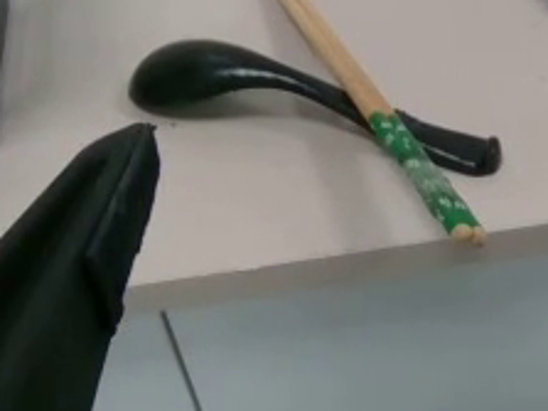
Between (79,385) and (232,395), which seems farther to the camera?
(232,395)

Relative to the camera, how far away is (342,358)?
35.6 cm

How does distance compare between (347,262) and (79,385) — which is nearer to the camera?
(79,385)

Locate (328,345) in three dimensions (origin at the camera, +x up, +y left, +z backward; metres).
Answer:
(-0.060, -0.024, -0.348)

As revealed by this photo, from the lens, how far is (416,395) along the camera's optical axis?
388mm

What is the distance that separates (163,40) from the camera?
1.295ft

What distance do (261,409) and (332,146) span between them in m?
0.13

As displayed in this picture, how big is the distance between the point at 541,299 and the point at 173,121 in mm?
175

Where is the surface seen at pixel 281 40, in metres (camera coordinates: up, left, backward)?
(0.078, -0.004, -0.386)

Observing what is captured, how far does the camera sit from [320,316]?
0.33 metres

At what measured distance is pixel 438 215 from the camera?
0.840 ft

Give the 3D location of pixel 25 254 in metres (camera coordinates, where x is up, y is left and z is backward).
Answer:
(-0.006, 0.029, -0.104)

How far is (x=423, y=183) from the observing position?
0.867ft

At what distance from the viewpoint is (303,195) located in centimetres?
31.2

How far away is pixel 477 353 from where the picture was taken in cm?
36.7

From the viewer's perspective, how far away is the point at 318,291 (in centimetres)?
31.8

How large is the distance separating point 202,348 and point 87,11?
0.602ft

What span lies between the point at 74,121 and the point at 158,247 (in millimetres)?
86

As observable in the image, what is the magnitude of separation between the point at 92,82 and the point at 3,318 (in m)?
0.29

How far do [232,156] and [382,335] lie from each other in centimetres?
9.9
